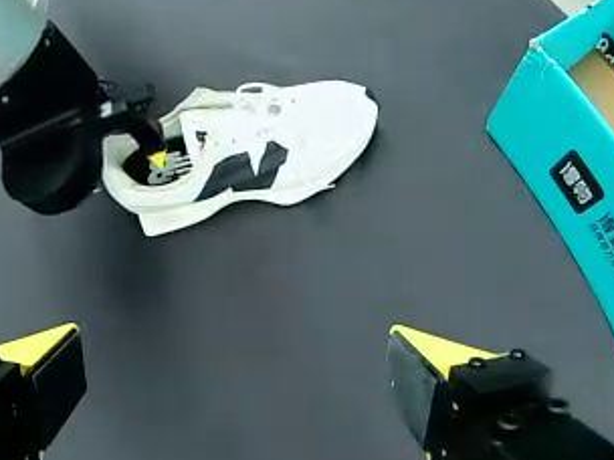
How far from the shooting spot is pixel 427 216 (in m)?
0.442

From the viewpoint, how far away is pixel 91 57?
518 mm

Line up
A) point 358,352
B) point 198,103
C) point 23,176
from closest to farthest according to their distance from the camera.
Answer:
point 23,176
point 198,103
point 358,352

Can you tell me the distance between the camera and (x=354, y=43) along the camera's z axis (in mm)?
510

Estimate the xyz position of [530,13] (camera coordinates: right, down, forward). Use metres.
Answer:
(0.362, -0.315, 0.530)

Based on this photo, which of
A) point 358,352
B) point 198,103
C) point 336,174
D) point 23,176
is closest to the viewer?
point 23,176

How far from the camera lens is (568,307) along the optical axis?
0.410 m

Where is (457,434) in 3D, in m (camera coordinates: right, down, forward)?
(0.032, 0.043, 0.077)

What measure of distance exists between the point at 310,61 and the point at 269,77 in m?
0.056

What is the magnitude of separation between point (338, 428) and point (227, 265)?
0.202 metres

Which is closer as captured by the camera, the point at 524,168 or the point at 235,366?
the point at 235,366

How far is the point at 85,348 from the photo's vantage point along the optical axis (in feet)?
1.323

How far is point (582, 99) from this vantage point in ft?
1.009

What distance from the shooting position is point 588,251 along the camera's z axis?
0.393 m

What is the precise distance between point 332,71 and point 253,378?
0.364 meters

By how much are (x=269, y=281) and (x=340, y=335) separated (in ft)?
0.295

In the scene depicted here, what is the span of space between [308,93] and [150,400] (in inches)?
14.04

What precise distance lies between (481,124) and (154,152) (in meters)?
0.376

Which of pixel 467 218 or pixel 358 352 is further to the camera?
pixel 467 218

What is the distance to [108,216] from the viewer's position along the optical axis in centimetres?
44.6

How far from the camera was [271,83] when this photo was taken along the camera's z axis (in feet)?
1.619

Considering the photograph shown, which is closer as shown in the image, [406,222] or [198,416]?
[198,416]

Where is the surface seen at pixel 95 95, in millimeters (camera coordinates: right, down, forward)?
(-148, -94, 261)
